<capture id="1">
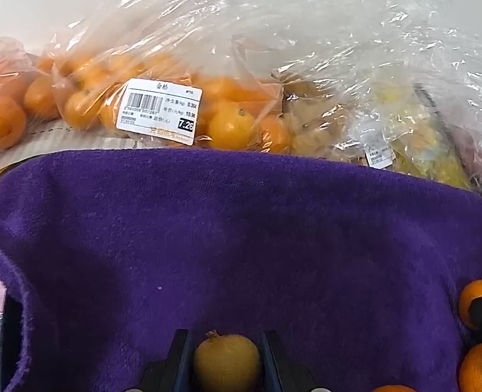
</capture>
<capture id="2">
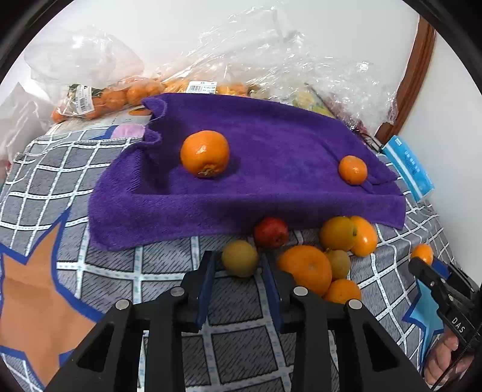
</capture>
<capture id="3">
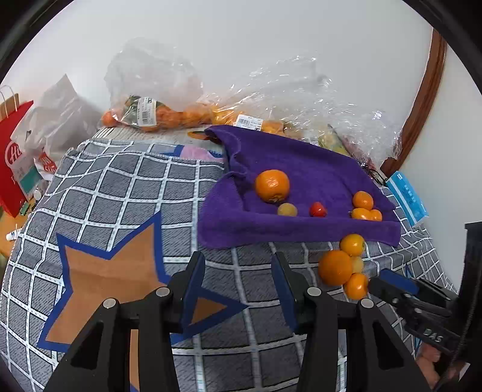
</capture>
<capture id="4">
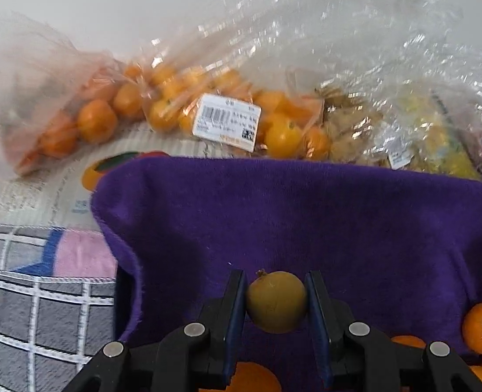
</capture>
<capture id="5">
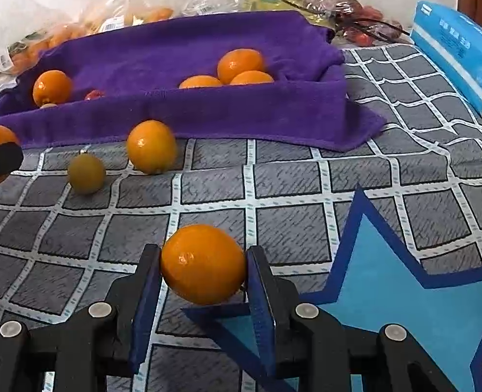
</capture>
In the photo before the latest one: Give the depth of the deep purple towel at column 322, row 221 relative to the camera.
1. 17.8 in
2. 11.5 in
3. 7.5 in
3. 7.5 in

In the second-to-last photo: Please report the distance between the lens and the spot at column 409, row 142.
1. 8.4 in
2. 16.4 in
1. 8.4 in

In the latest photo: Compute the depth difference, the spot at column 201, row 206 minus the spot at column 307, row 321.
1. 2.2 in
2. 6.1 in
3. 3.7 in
3. 3.7 in

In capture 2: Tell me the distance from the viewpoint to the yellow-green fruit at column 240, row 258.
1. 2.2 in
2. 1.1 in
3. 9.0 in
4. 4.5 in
4. 4.5 in

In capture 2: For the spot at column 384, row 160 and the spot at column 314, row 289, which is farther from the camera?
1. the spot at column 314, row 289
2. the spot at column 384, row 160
2. the spot at column 384, row 160

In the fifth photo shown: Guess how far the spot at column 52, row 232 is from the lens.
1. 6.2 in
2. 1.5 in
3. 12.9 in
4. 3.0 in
1. 6.2 in

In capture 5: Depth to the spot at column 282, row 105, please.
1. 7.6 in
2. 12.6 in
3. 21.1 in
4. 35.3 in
1. 7.6 in

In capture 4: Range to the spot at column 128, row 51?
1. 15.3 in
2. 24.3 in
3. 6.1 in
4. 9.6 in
4. 9.6 in

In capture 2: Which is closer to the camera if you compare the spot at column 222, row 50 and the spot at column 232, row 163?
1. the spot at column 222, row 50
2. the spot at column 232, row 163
2. the spot at column 232, row 163

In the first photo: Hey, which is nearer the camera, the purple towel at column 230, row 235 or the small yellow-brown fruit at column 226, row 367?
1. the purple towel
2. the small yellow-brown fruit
2. the small yellow-brown fruit

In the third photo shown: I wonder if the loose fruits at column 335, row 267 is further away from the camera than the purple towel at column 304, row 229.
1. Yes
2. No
2. No

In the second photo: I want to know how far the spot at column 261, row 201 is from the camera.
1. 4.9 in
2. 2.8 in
1. 4.9 in

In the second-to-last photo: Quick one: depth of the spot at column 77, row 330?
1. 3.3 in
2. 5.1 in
2. 5.1 in

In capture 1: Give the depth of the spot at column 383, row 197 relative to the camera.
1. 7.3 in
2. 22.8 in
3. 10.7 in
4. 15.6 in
1. 7.3 in

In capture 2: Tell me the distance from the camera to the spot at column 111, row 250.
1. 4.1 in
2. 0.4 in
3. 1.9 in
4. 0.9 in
1. 4.1 in

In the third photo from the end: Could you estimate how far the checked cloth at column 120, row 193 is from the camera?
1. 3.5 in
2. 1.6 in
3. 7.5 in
3. 7.5 in

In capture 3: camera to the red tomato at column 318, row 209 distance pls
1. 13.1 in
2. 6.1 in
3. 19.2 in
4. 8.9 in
4. 8.9 in

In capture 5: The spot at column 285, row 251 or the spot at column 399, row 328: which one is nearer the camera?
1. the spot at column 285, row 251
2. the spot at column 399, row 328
2. the spot at column 399, row 328

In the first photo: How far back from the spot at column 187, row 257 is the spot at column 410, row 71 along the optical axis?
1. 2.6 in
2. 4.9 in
1. 2.6 in

